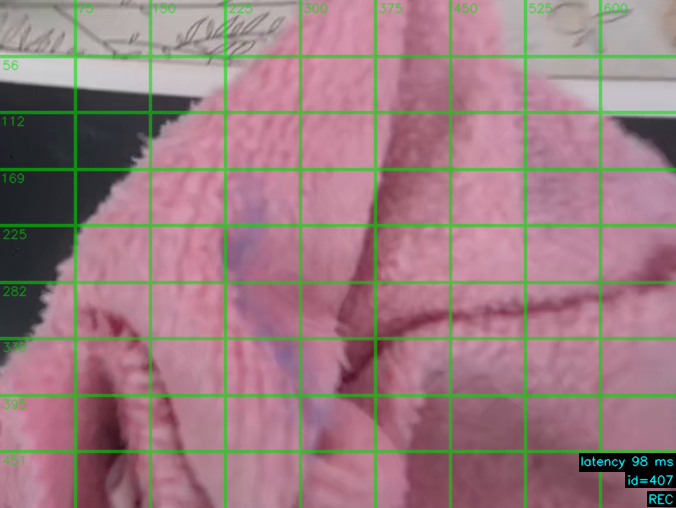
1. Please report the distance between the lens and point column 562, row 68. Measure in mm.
About 168 mm
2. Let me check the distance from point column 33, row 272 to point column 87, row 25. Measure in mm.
About 69 mm
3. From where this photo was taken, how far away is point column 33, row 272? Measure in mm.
About 127 mm
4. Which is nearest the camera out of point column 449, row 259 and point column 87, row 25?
Point column 449, row 259
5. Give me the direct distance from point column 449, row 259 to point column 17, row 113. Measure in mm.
About 119 mm
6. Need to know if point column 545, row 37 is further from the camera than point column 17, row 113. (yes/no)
Yes
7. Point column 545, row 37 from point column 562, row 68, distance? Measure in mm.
About 9 mm
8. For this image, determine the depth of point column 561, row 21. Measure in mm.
About 171 mm
